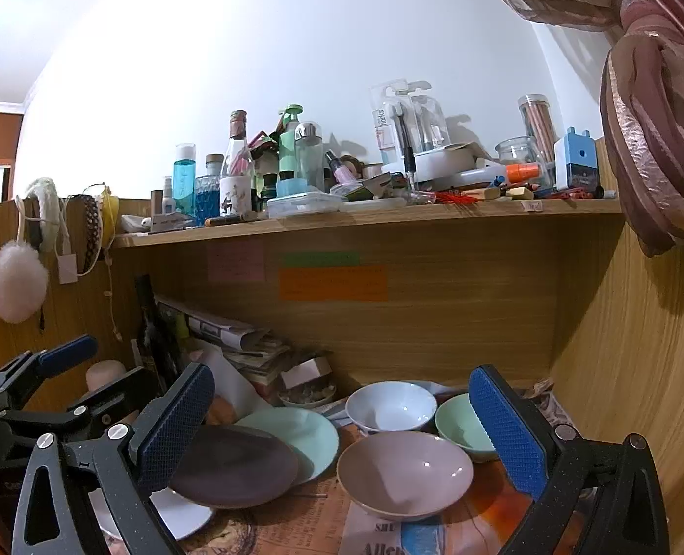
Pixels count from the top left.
(1) Which is nearer to the camera, would you say: point (x=268, y=415) or point (x=527, y=98)? Tell me briefly.
Solution: Point (x=527, y=98) is in front.
(2) Which is nearer to the camera, would you say: point (x=87, y=306) or point (x=442, y=480)? Tell me briefly.
Solution: Point (x=442, y=480) is in front.
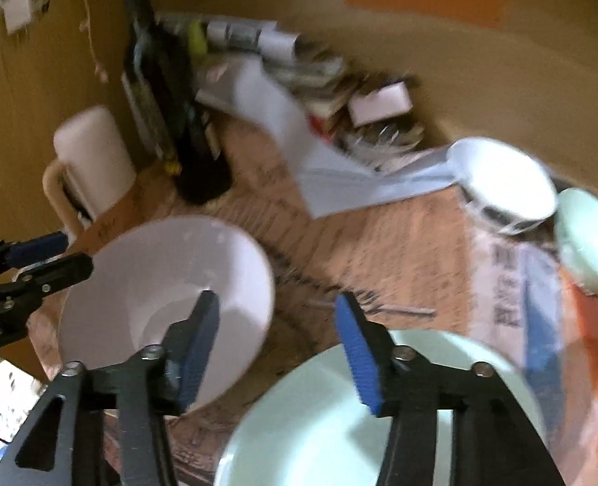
(3) Which is nearer to the camera, would you say: point (x=325, y=239) or point (x=449, y=315)? Tell me briefly.
Solution: Point (x=449, y=315) is in front.
(4) Which is nearer to the camera, would you say: point (x=129, y=80) or point (x=376, y=183)? Tell me briefly.
Solution: Point (x=129, y=80) is in front.
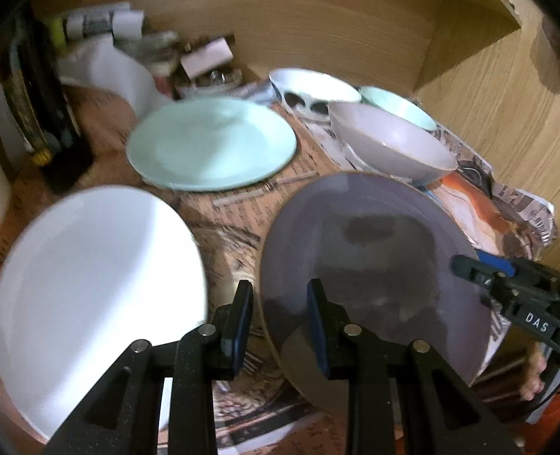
(5) Which is nearer to the camera, would you say: point (x=138, y=317) or point (x=374, y=81)? Tell me briefly.
Solution: Point (x=138, y=317) is in front.
(6) Which is nearer to the camera, would you say: point (x=129, y=86) or point (x=149, y=249)? Tell me briefly.
Solution: Point (x=149, y=249) is in front.
